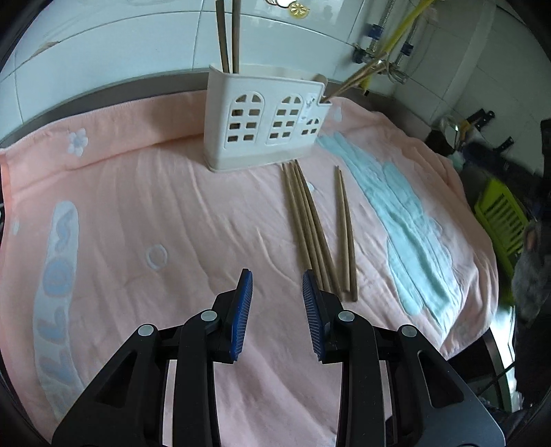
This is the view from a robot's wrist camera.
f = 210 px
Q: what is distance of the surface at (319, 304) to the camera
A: I'd say 0.089 m.
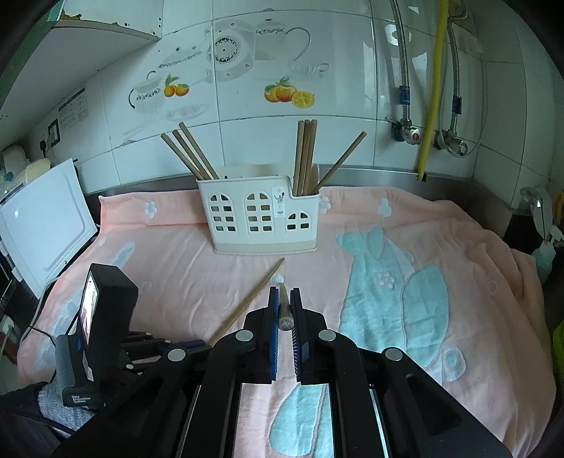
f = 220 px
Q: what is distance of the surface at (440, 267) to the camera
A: I'd say 0.315 m.
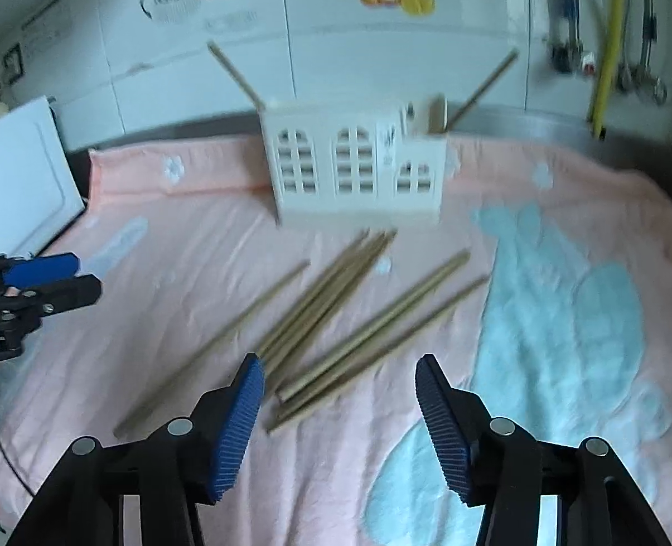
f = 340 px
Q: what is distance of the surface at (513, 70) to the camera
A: I'd say 0.365 m.
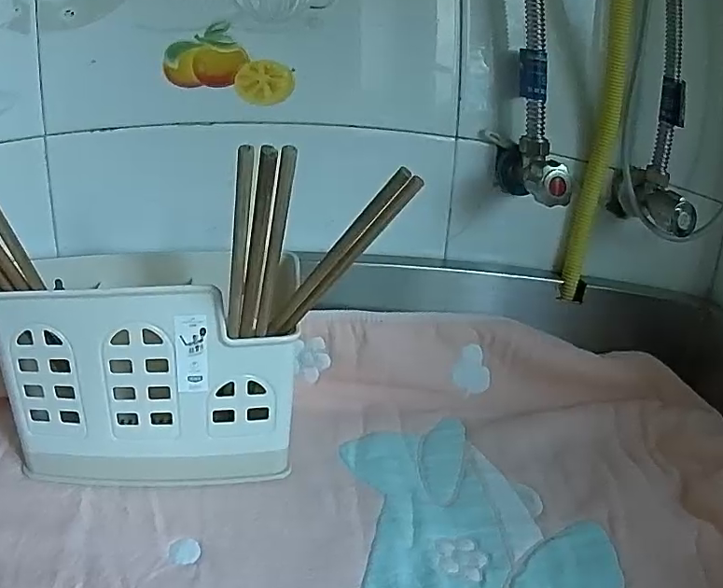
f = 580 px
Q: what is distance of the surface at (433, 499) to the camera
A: I'd say 0.379 m.
